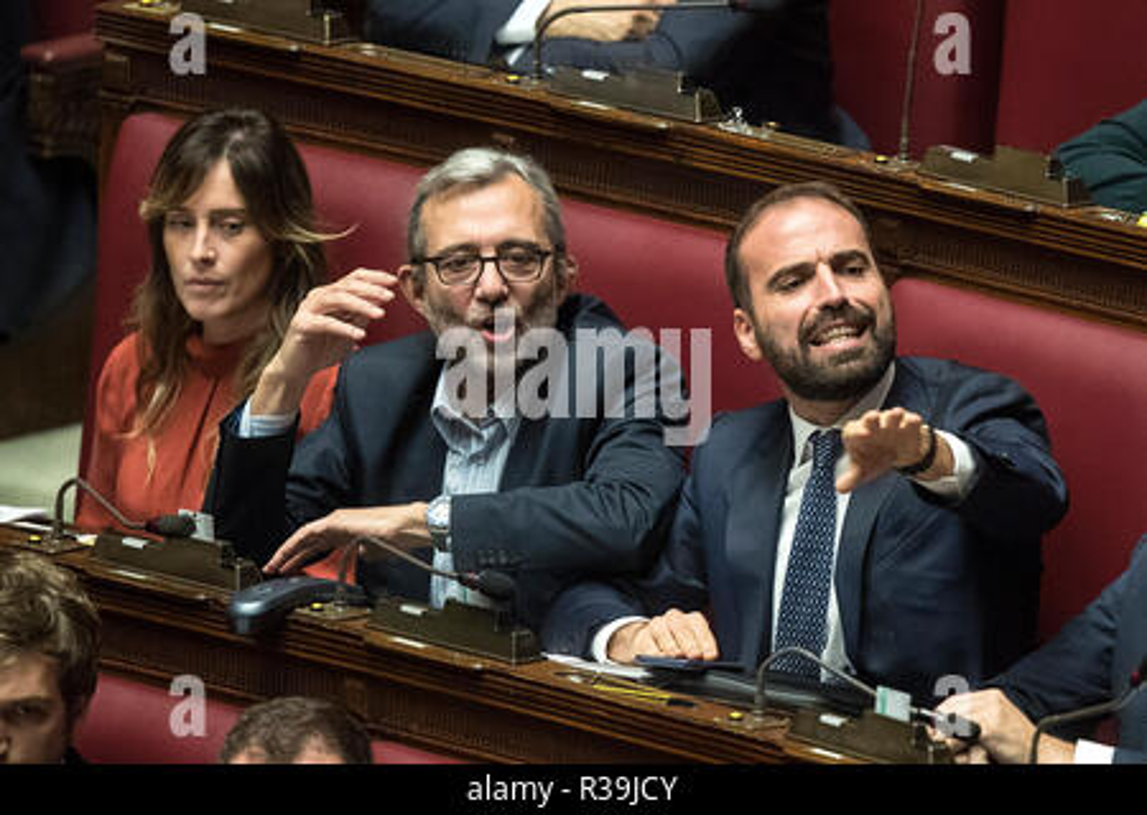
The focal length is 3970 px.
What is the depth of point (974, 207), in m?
4.200
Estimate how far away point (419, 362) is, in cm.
423.5
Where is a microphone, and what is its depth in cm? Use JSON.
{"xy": [872, 694], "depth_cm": 352.8}
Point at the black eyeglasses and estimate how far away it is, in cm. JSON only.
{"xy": [503, 263], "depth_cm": 416.1}
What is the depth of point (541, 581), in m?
4.099
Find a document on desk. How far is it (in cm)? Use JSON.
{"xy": [602, 668], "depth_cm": 370.5}
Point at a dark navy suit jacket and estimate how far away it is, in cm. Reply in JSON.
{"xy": [885, 541], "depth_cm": 392.8}
